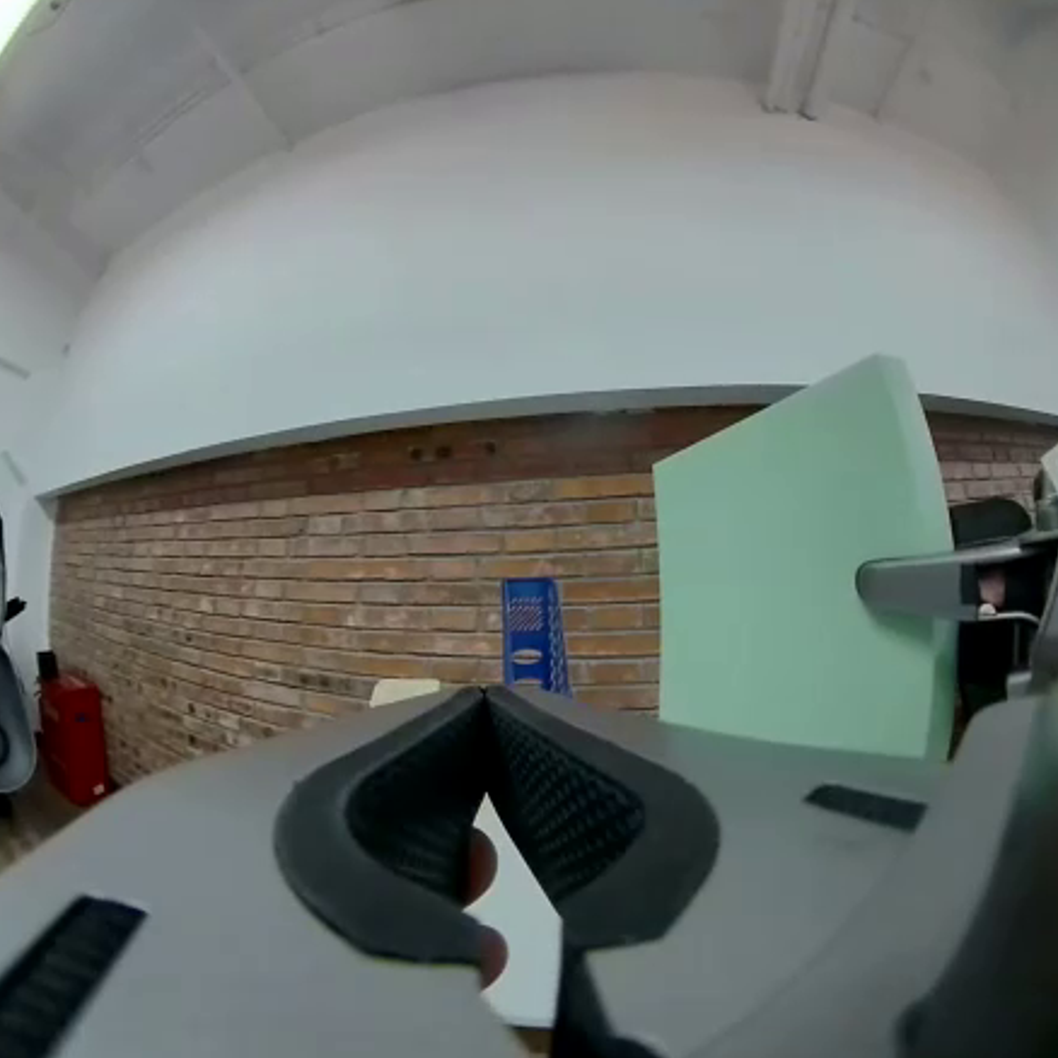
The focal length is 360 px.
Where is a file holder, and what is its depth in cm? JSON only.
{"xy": [535, 631], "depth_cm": 59.6}
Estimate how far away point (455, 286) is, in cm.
78.3
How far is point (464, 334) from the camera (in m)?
0.76
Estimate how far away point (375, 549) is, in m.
0.87
